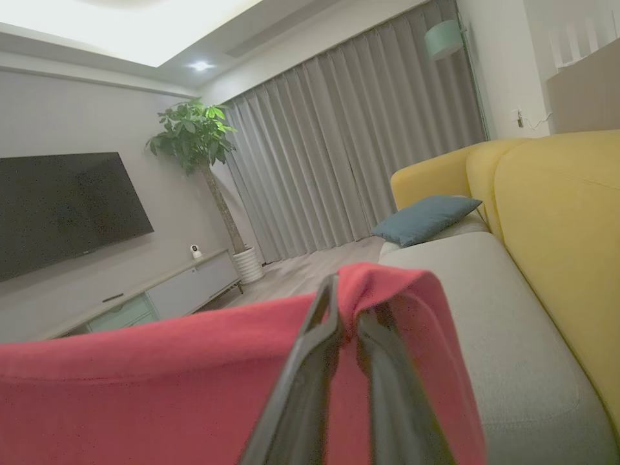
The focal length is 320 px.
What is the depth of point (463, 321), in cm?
76.7
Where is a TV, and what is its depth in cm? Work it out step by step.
Position in the image: (34, 210)
Endpoints: (24, 157), (58, 262)
Apparent size = sqrt((58 - 24)^2 + (262 - 157)^2) = 110 px
Actual size ≈ 70.7 cm
Distance = focal length * actual size / apparent size = 320 * 70.7 / 110 = 205.7 cm
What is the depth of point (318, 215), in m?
3.915
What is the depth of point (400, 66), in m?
3.186
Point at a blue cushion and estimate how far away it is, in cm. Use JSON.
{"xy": [422, 220], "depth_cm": 161.7}
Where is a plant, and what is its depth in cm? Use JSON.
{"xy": [192, 141], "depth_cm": 311.8}
